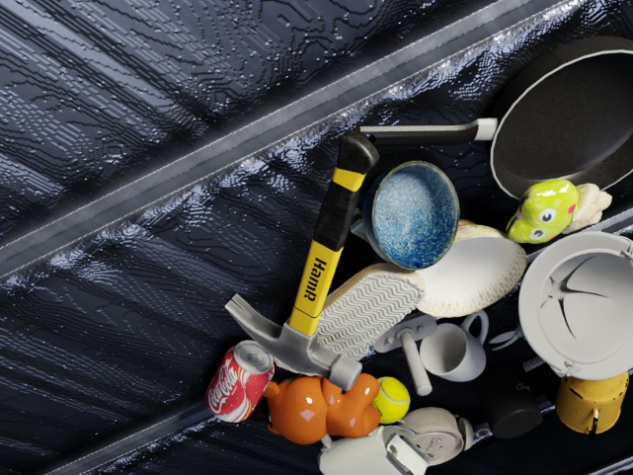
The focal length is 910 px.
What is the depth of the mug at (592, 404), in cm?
135.6
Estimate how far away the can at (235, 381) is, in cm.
114.6
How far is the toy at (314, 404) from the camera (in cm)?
121.6
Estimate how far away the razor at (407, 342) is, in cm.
116.5
